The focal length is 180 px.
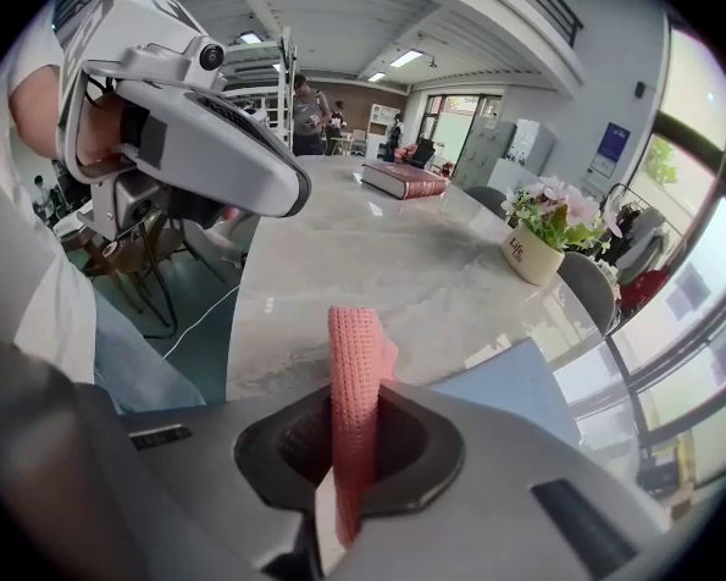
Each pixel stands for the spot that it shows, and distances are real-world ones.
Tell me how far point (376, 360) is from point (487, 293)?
0.24 m

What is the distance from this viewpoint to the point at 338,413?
6.9cm

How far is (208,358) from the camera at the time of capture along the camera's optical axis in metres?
0.77

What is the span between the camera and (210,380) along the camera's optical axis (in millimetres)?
700

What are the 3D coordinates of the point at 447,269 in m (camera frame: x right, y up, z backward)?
(0.125, 0.031, -0.259)

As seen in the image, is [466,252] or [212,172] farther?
[466,252]

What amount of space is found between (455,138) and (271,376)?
5.17 m

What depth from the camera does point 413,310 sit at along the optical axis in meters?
0.20

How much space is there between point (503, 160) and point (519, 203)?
294.7cm

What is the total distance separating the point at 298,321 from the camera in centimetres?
16.4

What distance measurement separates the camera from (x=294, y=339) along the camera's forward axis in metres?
0.15

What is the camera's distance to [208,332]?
851 mm

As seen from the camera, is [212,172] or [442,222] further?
[442,222]

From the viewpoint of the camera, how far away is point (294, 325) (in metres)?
0.16

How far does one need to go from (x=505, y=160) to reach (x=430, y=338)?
321.3cm

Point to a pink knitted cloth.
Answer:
(355, 378)

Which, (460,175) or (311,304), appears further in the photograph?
(460,175)

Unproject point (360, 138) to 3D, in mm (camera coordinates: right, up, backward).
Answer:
(-45, 4553, -4567)
